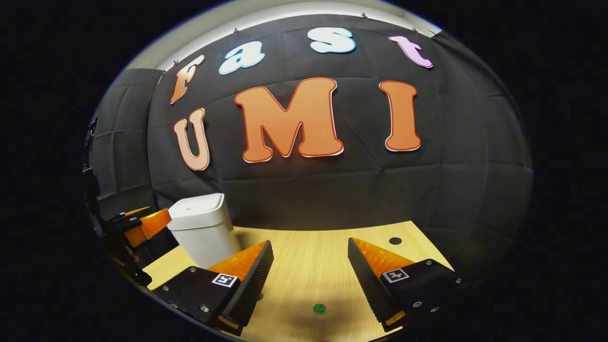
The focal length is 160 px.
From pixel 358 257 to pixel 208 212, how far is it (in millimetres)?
373

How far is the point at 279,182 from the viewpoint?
0.55 m

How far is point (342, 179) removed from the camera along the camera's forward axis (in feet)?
1.68

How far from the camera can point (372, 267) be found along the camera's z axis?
8.4 cm

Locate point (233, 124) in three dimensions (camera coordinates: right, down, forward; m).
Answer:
(-0.266, -0.215, 0.497)

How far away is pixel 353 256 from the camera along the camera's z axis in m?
0.12

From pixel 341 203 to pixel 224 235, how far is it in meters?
0.42

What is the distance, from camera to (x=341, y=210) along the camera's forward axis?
552 mm

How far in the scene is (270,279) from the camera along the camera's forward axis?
0.35 metres

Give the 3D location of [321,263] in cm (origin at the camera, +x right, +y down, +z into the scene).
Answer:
(5.2, 31.5, 40.0)

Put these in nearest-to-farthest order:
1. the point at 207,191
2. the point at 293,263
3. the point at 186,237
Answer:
the point at 186,237
the point at 293,263
the point at 207,191

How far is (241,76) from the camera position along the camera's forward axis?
437mm

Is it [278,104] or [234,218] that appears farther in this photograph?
[234,218]

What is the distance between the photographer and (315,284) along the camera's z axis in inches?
12.48

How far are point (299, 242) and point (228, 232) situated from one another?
27.5 cm

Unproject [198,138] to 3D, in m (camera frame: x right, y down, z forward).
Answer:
(-0.462, -0.179, 0.532)

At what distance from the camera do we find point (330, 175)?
513 millimetres

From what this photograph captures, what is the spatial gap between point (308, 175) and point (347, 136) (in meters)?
0.20

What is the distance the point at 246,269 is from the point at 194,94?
78.6cm

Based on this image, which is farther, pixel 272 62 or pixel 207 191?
pixel 207 191

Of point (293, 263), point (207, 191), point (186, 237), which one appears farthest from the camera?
point (207, 191)

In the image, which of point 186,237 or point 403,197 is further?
point 403,197

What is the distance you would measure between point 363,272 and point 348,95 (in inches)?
20.03
